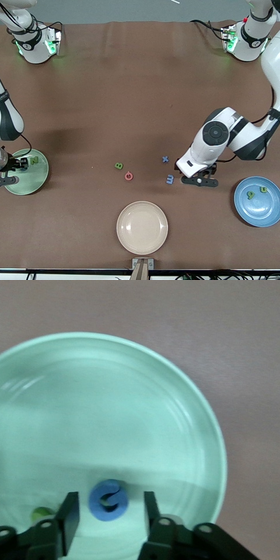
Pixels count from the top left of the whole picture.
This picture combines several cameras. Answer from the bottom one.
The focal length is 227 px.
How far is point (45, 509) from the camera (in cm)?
18.5
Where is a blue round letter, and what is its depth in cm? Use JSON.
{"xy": [109, 500], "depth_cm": 17.8}
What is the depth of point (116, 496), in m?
0.177
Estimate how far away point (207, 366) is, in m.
0.167
